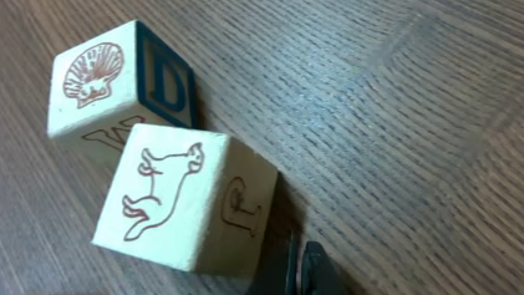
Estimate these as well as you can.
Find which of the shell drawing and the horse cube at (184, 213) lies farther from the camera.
shell drawing
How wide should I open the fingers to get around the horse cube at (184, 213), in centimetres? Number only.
4.0
